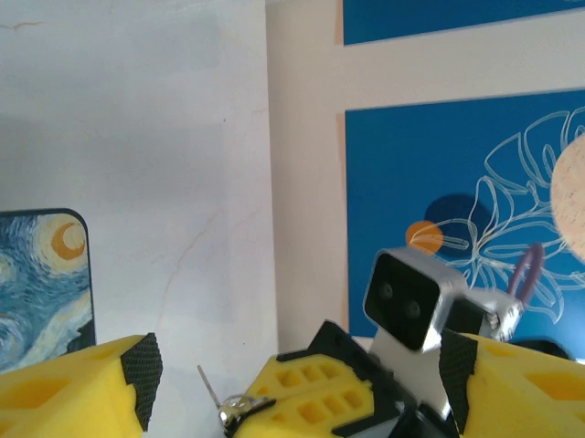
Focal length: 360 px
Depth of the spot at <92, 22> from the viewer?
That's 292 mm.
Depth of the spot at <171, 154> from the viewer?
That's 385 mm.
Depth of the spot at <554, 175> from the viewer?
That's 542 mm.
